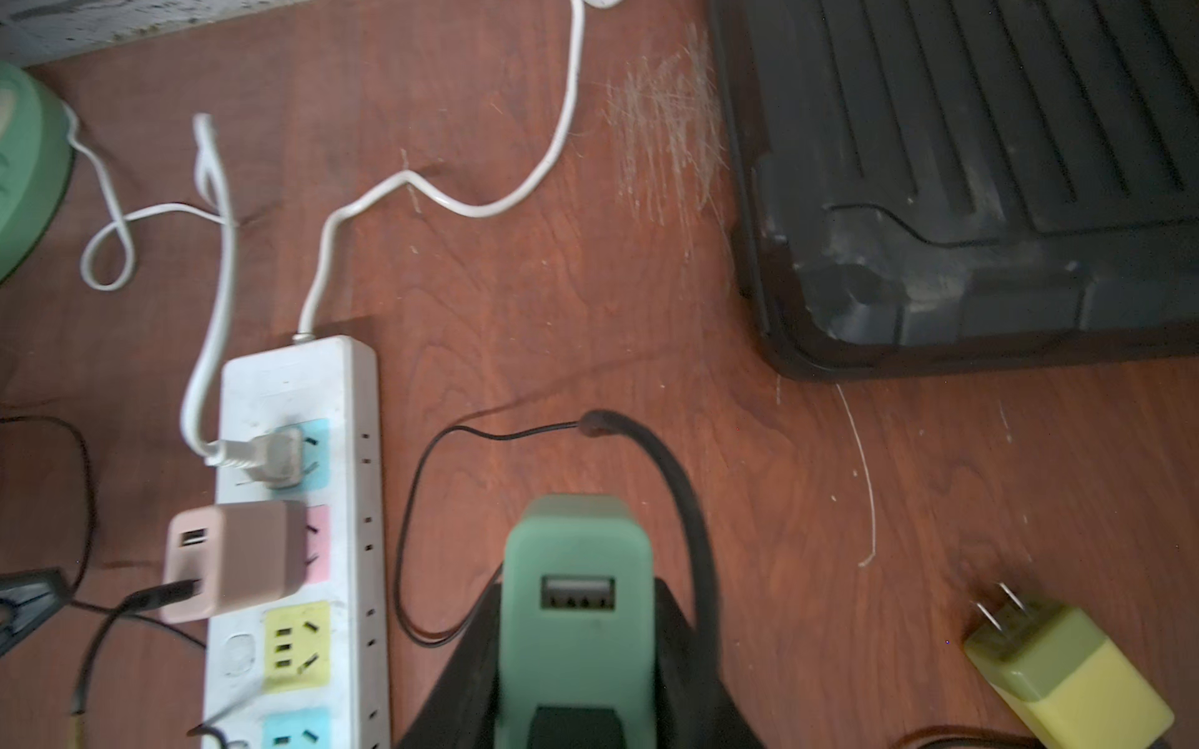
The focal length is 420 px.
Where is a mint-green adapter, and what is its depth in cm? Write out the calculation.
Pixel: (576, 594)
Endpoints: (500, 621), (654, 621)
Size in pixels = 654 - 500 = 154 px
Actual size ~ 2.6 cm
Depth = focal length * actual size / size in pixels = 420 * 2.6 / 154 = 7.1 cm
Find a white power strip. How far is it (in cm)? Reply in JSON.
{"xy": [297, 653], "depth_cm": 19.7}
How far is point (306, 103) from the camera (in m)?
0.317
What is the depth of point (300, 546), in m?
0.203
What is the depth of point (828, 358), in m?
0.169
